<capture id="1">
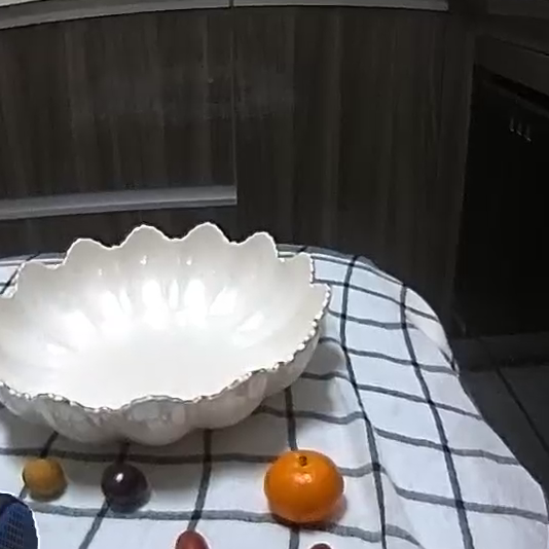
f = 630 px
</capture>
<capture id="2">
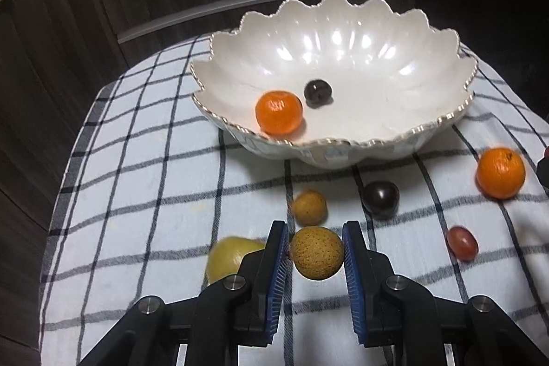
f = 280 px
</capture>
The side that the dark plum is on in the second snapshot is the right.
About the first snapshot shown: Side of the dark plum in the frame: left.
